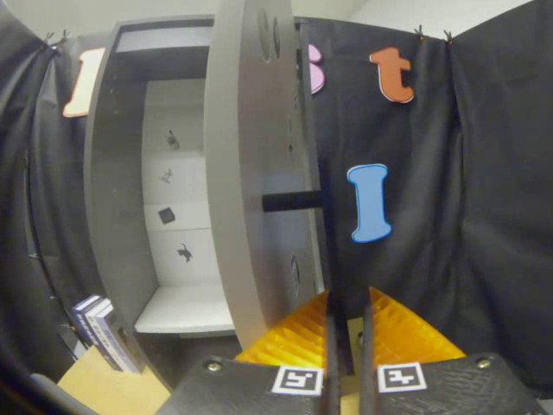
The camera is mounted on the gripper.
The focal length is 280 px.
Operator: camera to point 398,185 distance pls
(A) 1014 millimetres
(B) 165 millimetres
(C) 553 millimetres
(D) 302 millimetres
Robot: (A)
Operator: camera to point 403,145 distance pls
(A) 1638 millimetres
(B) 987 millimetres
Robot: (B)
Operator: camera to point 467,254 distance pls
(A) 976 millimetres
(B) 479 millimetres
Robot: (A)
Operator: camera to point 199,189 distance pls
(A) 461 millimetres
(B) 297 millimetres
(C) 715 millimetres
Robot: (C)
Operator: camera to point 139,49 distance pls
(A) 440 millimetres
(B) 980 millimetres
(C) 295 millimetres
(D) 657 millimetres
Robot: (A)
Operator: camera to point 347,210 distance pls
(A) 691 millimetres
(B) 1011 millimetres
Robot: (B)
